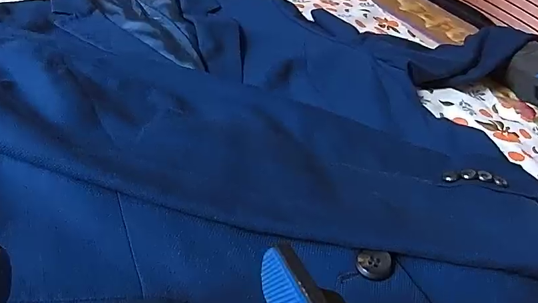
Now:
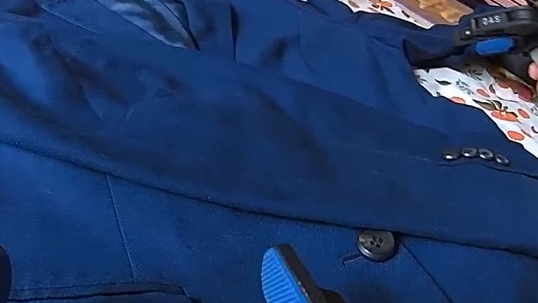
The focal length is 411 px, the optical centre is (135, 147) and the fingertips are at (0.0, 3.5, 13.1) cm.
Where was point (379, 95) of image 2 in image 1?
[383, 116]
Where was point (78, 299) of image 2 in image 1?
out of view
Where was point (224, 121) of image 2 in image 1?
[230, 142]
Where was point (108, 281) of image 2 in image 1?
[119, 296]
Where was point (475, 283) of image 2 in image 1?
out of view
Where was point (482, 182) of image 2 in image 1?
[480, 203]
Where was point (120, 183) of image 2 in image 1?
[130, 201]
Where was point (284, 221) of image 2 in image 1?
[285, 240]
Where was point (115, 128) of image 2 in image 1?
[125, 148]
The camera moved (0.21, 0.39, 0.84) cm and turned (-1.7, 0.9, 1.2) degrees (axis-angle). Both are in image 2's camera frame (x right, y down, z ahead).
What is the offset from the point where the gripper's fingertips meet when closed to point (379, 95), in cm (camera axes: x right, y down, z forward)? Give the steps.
Same point in image 1: (383, 116)
Lens distortion: too large to triangulate
Estimated depth ~ 28.9 cm
Right of the camera ~ 19.8 cm
Down from the camera ~ -4.2 cm
Offset = (right, down, depth) - fingertips = (19.8, -4.2, 28.9) - (0.0, 3.5, 13.1) = (19.8, -7.7, 15.8) cm
Between the fingers? no
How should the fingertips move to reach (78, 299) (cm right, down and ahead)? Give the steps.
Same point in image 1: out of view, so can't triangulate
Estimated depth ~ 13.0 cm
Right of the camera ~ -1.9 cm
Down from the camera ~ 5.1 cm
Offset = (right, down, depth) - fingertips = (-1.9, 5.1, 13.0) - (0.0, 3.5, 13.1) = (-1.9, 1.6, -0.1) cm
Between the fingers? maybe
